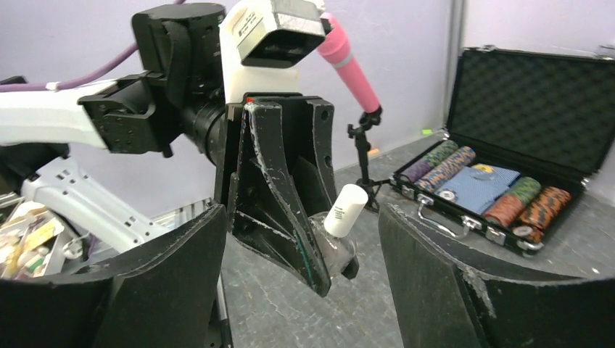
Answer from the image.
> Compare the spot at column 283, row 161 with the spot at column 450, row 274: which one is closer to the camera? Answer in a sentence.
The spot at column 450, row 274 is the nearer one.
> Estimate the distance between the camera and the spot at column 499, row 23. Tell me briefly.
Maybe 68.3 cm.
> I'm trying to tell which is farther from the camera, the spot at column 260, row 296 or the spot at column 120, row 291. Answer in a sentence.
The spot at column 260, row 296 is farther.
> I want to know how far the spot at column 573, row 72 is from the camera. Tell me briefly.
Somewhere near 53.6 cm.
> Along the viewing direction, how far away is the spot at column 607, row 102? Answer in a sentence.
I'd estimate 51.6 cm.
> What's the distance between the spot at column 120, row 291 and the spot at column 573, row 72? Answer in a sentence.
That's roughly 71.7 cm.
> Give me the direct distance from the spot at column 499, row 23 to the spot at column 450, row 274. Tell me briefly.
Best guess: 80.5 cm.
